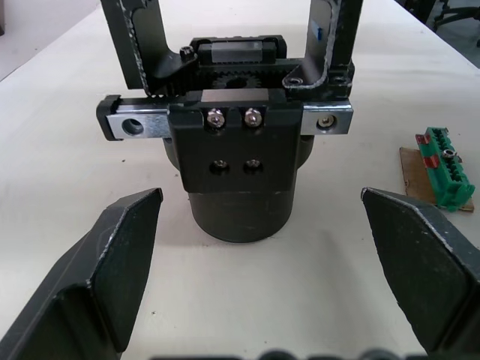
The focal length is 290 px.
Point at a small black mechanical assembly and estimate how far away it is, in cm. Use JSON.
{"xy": [237, 110], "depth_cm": 7.5}
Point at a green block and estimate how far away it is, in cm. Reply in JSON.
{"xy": [452, 187], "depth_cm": 12.4}
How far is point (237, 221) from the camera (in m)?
0.114
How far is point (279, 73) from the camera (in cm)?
10.3
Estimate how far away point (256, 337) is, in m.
0.097
